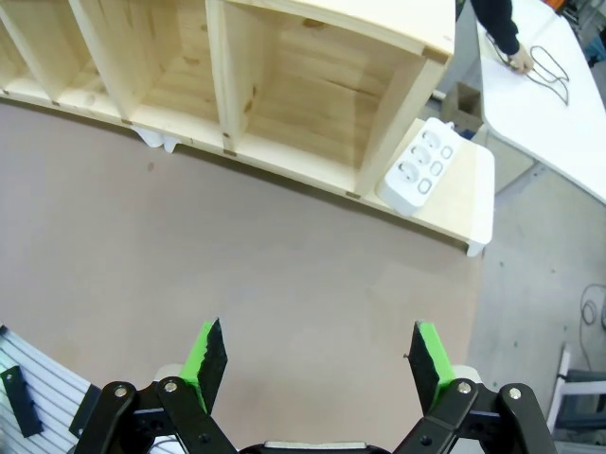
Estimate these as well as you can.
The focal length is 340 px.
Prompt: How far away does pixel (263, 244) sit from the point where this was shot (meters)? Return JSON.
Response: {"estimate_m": 0.513}

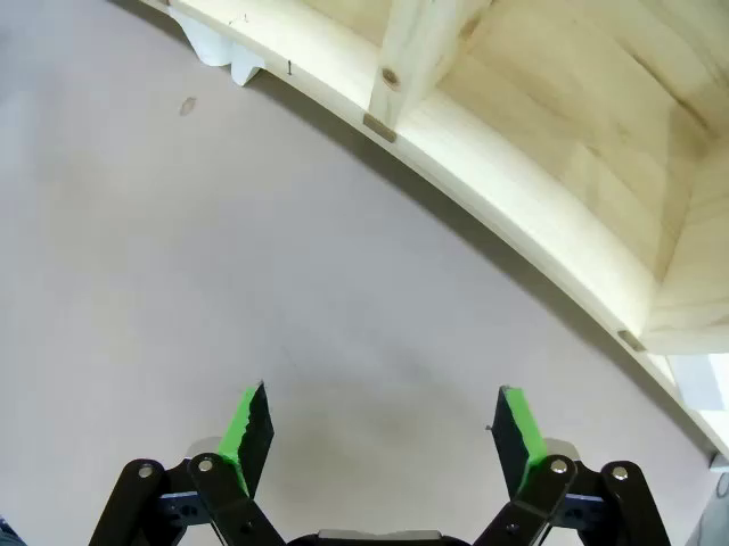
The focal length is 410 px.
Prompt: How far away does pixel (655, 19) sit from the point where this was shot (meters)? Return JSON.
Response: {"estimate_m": 0.182}

